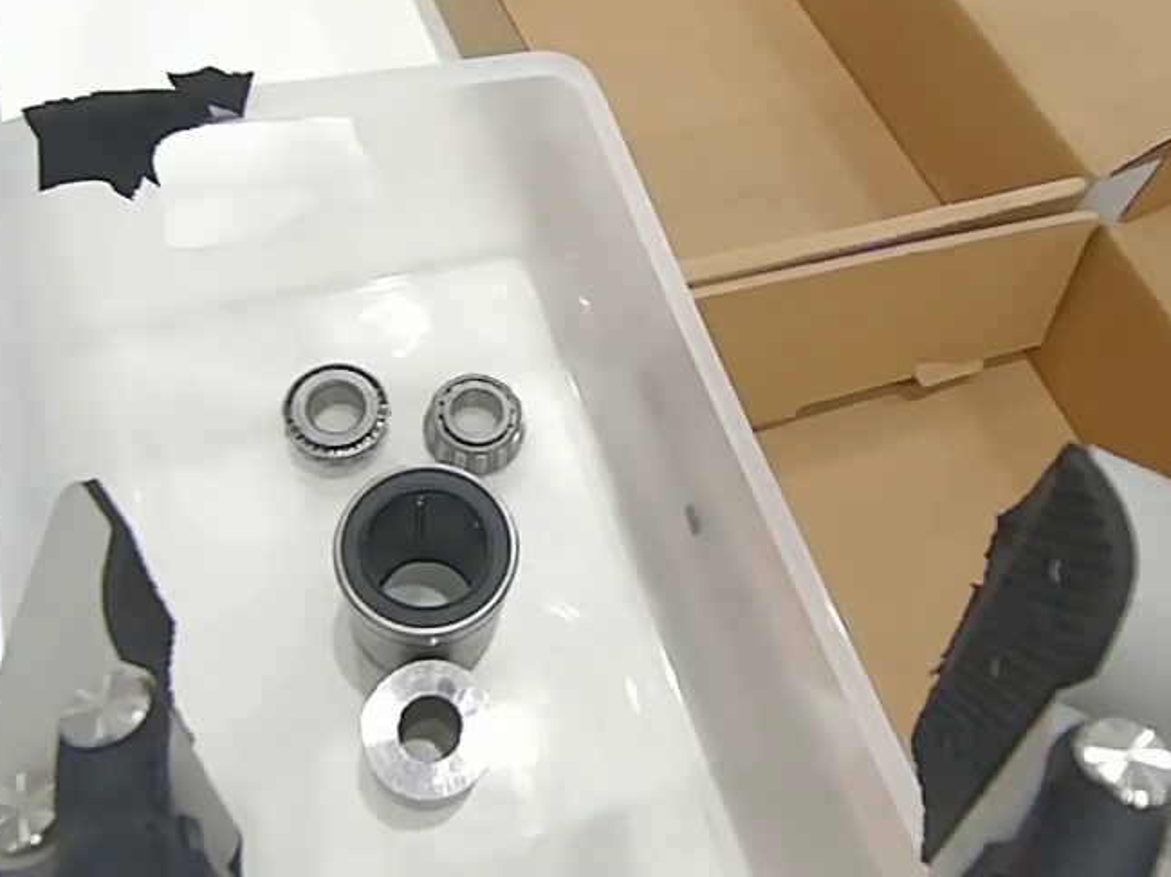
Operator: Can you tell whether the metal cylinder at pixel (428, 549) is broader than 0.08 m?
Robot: no
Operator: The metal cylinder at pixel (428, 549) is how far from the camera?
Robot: From the lens, the metal cylinder at pixel (428, 549) is about 28 cm away.
